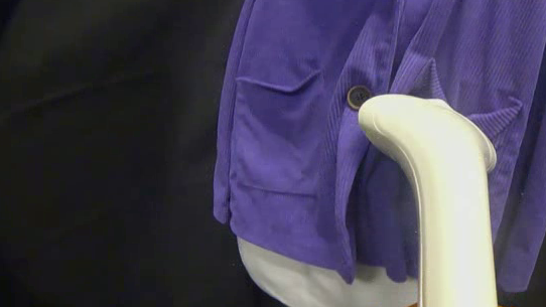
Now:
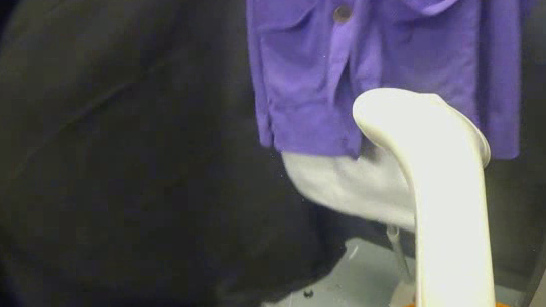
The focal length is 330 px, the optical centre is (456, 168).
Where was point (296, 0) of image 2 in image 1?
[296, 54]
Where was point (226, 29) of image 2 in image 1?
[200, 58]
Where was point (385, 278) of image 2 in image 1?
out of view
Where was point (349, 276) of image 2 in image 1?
out of view
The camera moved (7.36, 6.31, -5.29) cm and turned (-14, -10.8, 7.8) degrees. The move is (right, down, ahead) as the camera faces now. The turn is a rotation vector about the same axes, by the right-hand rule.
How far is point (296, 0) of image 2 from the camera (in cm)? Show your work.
In image 1: (296, 54)
Lens distortion: too large to triangulate
Depth by eye ≈ 31.7 cm
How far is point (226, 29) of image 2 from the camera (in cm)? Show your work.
In image 1: (200, 58)
Lens distortion: too large to triangulate
Depth by eye ≈ 69.6 cm
